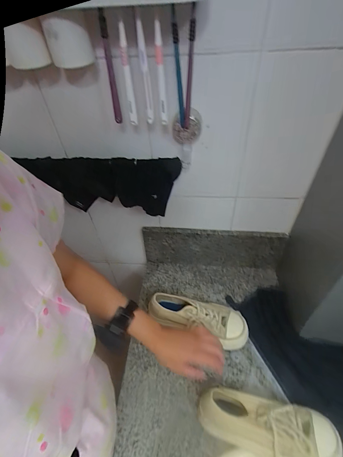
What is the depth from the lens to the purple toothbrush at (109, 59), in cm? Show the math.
Opposite edges: (100, 8), (119, 124)
True size parallel to the image plane ≈ 18.7 cm
Apparent size = √((119 - 100)² + (124 - 8)²) = 118 px
Focal length ≈ 250 px
Distance = focal length · true size / apparent size = 250 · 18.7 / 118 = 39.6 cm
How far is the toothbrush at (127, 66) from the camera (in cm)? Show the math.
Opposite edges: (119, 19), (134, 125)
True size parallel to the image plane ≈ 17.0 cm
Apparent size = √((134 - 119)² + (125 - 19)²) = 107 px
Distance = focal length · true size / apparent size = 250 · 17.0 / 107 = 39.7 cm
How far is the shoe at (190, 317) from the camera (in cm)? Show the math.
Opposite edges: (151, 297), (248, 337)
True size parallel to the image plane ≈ 27.0 cm
Apparent size = √((248 - 151)² + (337 - 297)²) = 105 px
Distance = focal length · true size / apparent size = 250 · 27.0 / 105 = 64.3 cm
